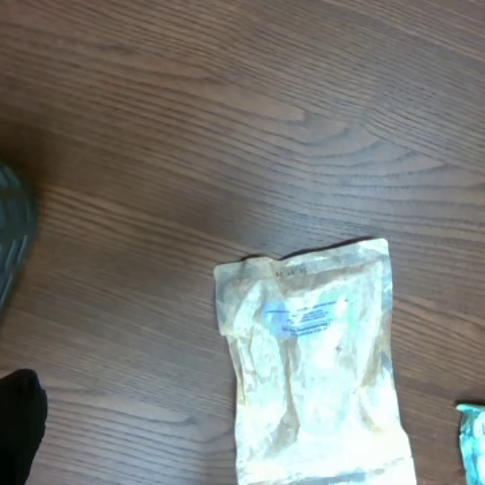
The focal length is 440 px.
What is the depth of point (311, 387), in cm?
37.0
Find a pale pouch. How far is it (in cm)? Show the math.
Position in the image: (305, 305)
Edges: (237, 380), (391, 362)
Span in pixels = √((391 − 237)² + (380 − 362)²) = 155 px
Real span ≈ 13.6 cm
Distance from the camera = focal length × real span / span in pixels = 440 × 13.6 / 155 = 38.6 cm
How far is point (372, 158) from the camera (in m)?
0.38
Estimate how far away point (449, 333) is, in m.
0.40
